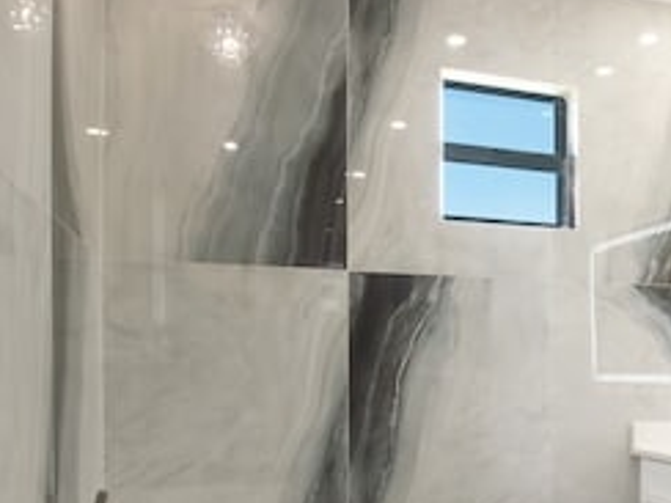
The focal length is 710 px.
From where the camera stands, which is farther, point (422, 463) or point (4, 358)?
point (422, 463)

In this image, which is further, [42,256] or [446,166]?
[446,166]

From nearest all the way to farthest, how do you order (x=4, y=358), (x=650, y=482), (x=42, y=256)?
(x=4, y=358), (x=42, y=256), (x=650, y=482)

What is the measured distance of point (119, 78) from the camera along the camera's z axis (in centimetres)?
293

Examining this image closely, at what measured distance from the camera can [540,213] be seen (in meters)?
3.07

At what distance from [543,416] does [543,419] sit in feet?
0.04

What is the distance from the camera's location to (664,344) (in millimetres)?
2928

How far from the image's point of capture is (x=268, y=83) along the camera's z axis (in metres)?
2.97

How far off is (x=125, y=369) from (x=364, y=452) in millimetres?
880

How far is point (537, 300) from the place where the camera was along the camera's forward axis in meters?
2.92

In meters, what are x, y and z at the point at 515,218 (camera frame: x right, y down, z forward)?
(0.78, -0.14, 3.03)

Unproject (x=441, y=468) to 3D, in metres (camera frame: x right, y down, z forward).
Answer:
(0.42, 0.88, 2.76)

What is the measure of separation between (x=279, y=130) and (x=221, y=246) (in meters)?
0.49

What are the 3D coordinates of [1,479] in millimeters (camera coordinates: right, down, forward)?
(-504, 375, 1269)

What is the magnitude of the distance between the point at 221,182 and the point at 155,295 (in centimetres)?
47

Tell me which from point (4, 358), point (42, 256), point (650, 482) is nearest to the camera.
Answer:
point (4, 358)

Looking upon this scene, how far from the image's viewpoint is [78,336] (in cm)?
224

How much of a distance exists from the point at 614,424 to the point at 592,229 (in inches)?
34.3

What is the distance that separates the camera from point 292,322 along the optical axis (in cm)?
283

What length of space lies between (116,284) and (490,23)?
5.87 feet

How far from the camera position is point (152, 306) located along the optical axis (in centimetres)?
280

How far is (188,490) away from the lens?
2.70 metres

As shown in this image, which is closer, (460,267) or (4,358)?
(4,358)
